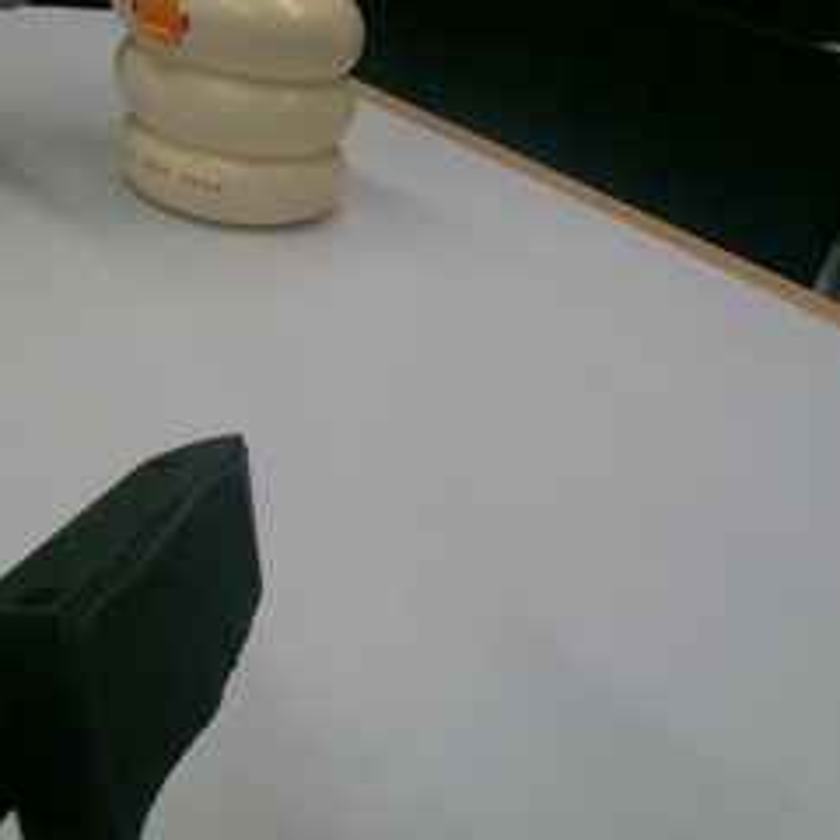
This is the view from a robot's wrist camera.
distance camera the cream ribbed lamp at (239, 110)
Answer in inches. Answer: 12.3 inches
